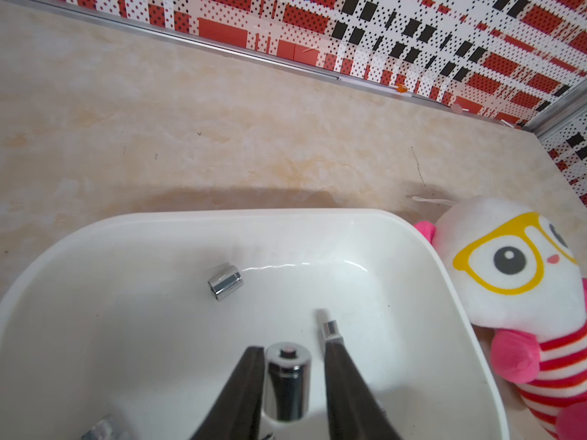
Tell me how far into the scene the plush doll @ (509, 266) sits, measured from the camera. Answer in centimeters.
19.3 cm.
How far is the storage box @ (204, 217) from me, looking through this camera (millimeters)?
143 mm.
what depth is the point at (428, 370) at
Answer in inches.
7.4 in.
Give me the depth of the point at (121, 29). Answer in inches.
11.3 in.
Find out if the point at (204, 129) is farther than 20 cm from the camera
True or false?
True.
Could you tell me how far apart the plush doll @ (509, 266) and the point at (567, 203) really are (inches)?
15.2 in.
